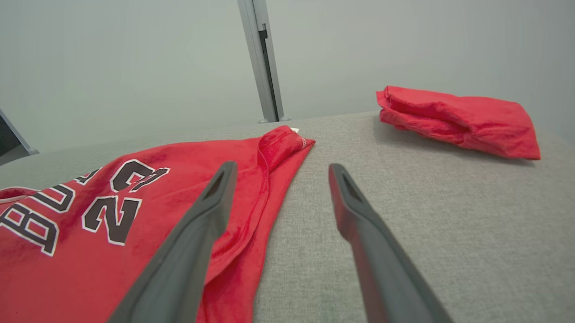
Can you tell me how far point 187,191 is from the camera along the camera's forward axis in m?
0.206

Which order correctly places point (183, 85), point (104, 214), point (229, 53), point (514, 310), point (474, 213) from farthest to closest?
point (183, 85) > point (229, 53) > point (104, 214) > point (474, 213) > point (514, 310)

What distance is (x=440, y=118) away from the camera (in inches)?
10.00

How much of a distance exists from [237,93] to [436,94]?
517 mm

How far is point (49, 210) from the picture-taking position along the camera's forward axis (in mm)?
210

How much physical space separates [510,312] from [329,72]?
57.8cm

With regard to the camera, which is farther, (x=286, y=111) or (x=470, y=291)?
(x=286, y=111)

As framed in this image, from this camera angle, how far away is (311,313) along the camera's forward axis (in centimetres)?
15.0

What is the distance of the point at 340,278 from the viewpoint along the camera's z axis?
16.4 centimetres

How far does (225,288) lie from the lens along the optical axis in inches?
6.38

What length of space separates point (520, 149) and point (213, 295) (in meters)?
0.309

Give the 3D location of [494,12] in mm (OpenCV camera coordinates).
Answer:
(466, -336, 497)

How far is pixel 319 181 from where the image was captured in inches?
9.73

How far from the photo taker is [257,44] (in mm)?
590

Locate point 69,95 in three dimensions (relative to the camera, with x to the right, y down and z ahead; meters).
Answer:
(-0.707, -0.214, 0.712)

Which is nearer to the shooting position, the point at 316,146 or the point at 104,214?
the point at 104,214

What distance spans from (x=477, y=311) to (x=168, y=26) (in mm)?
747

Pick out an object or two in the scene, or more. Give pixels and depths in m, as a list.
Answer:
- jersey (100, 235): 0.217 m
